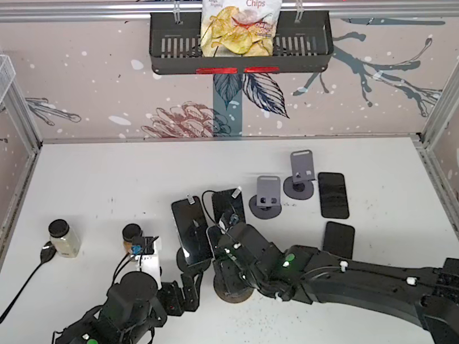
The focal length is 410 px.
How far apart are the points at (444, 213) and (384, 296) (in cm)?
67.9
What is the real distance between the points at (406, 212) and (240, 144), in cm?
50.1
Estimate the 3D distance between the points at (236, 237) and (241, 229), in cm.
2.2
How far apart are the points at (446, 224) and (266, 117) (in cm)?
55.7
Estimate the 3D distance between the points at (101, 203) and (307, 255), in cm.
63.4
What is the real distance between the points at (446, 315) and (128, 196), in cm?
81.7
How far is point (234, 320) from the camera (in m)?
0.887
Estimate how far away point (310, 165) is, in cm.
106.4
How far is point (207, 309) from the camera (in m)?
0.896
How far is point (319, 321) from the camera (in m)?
0.881
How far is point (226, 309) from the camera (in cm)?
90.3
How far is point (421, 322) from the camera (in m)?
0.481
